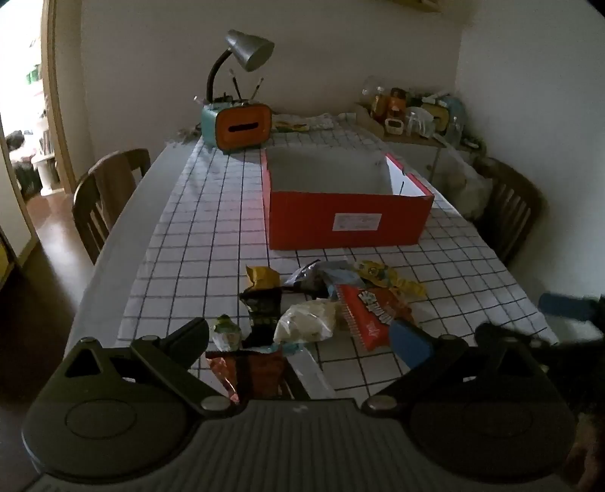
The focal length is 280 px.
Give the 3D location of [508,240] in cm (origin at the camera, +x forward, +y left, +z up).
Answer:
(95.9, -88.6, 4.7)

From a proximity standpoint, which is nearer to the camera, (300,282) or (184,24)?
(300,282)

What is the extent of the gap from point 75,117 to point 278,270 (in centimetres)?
292.3

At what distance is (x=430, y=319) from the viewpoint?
371 millimetres

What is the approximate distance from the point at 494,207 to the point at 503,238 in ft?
0.485

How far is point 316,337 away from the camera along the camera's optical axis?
31.5cm

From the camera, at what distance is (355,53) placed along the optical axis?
3.397ft

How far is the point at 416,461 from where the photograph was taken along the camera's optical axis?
0.126 feet

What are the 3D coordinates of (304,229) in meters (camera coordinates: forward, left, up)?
(0.447, -0.008, 0.035)

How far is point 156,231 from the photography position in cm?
49.2

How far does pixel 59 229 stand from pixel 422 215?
2624mm

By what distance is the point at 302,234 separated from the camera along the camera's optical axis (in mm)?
455

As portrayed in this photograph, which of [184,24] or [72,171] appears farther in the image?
[72,171]

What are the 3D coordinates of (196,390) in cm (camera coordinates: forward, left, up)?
(6.3, 2.6, -3.5)

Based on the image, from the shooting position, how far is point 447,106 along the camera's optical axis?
1104 mm

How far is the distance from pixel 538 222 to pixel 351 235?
0.934 m

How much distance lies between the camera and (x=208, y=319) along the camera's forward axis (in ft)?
1.156

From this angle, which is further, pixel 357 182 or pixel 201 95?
pixel 201 95

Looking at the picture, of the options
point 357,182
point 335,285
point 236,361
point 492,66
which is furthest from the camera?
point 492,66

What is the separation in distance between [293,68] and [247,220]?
35.46 inches

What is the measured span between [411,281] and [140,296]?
41.4cm

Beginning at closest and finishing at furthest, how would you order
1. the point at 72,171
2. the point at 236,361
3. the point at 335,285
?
the point at 236,361 → the point at 335,285 → the point at 72,171

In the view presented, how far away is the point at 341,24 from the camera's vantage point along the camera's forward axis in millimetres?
936
